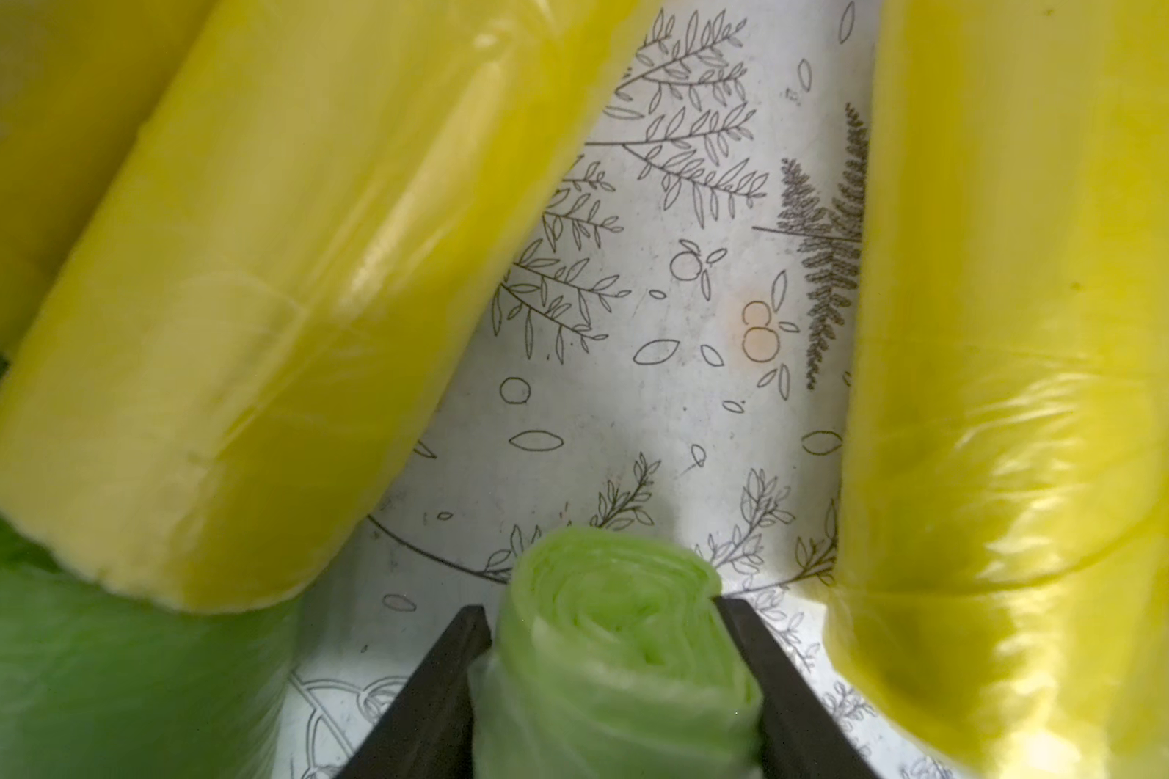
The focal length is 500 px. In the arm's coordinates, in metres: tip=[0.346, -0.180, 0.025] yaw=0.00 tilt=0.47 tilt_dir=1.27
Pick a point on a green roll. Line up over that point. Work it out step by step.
Green roll: pixel (41, 679)
Going straight down, the gripper lands at: (596, 622)
Offset right in the image ≈ -0.069 m
Offset up in the image ≈ 0.015 m (as if seen from straight overhead; perspective puts the point's pixel below the landing spot)
Image right, in the arm's axes = (cos(yaw), sin(yaw)) = (cos(0.00), sin(0.00)) = (1.000, 0.000)
Image up, in the arm's axes = (-sin(yaw), cos(yaw)) = (0.000, 1.000)
Move = offset right × image right + offset up × image up = -0.069 × (1.000, 0.000) + 0.015 × (0.000, 1.000) = (-0.069, 0.015) m
New position = tip + move = (0.346, -0.180) + (-0.069, 0.015) = (0.277, -0.165) m
Distance to move = √((-0.069)² + 0.015²) = 0.071 m
Lined up to begin with (within 0.02 m)? 0.071 ≥ 0.02, so no
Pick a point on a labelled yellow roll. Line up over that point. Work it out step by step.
Labelled yellow roll: pixel (222, 386)
Going straight down, the gripper lands at: (596, 622)
Offset right in the image ≈ -0.048 m
Offset up in the image ≈ 0.046 m
Image right, in the arm's axes = (cos(yaw), sin(yaw)) = (cos(0.00), sin(0.00)) = (1.000, 0.000)
Image up, in the arm's axes = (-sin(yaw), cos(yaw)) = (0.000, 1.000)
Move = offset right × image right + offset up × image up = -0.048 × (1.000, 0.000) + 0.046 × (0.000, 1.000) = (-0.048, 0.046) m
New position = tip + move = (0.346, -0.180) + (-0.048, 0.046) = (0.298, -0.134) m
Distance to move = √((-0.048)² + 0.046²) = 0.066 m
Lined up to begin with (within 0.02 m)? 0.066 ≥ 0.02, so no
